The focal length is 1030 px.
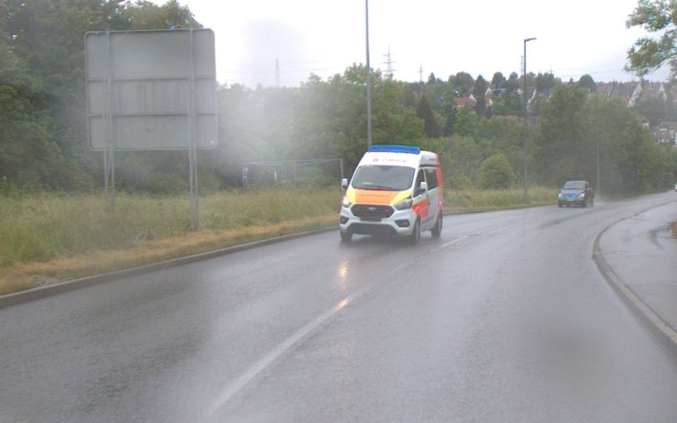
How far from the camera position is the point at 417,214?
26.1 metres

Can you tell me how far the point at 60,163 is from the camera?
1618 inches

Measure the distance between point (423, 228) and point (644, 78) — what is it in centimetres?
1429

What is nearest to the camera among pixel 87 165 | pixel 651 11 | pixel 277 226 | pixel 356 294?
pixel 356 294

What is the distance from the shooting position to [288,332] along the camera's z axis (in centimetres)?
1072

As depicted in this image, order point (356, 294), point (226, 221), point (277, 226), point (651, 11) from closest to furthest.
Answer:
point (356, 294) < point (226, 221) < point (277, 226) < point (651, 11)

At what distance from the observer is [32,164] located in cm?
4069

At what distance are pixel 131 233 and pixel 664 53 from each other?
24.2 meters

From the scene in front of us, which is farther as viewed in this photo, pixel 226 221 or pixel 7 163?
pixel 7 163

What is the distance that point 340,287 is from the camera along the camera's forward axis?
1533 centimetres

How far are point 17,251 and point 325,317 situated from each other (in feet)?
19.7

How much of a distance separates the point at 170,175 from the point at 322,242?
22809 millimetres

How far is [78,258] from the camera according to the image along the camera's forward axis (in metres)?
16.8

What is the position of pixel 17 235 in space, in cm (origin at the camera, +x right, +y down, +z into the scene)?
(-480, 35, 1621)

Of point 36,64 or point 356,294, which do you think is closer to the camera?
point 356,294

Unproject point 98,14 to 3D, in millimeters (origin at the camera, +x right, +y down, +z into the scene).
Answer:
(-9926, -7804, 44049)

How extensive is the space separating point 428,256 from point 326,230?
754cm

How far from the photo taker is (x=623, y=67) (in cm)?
3849

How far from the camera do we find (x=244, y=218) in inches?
1057

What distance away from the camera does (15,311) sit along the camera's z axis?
12005 mm

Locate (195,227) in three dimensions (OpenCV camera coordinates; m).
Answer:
(-3.11, 0.33, 23.09)

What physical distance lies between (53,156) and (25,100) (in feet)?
9.01

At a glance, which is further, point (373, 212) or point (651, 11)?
point (651, 11)
